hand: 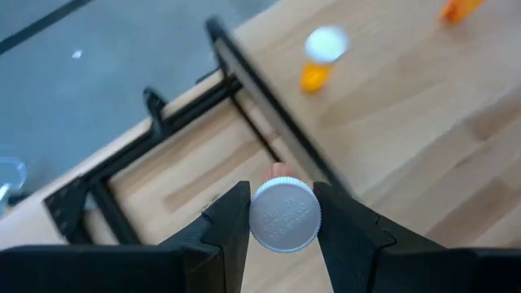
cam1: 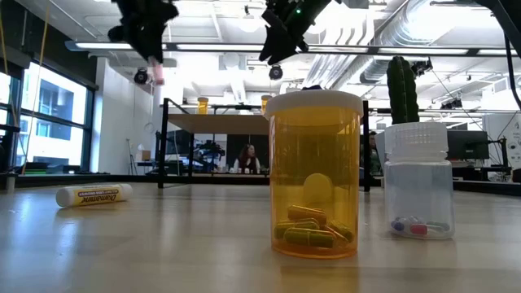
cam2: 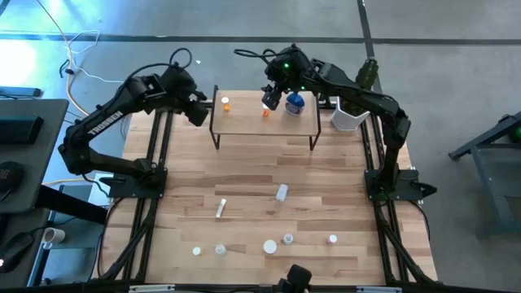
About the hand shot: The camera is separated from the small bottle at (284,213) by 9.2 cm.
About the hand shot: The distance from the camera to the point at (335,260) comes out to 8.2 cm.
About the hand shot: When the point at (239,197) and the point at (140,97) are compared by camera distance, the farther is the point at (140,97).
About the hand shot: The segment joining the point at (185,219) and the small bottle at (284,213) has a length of 30.5 cm.
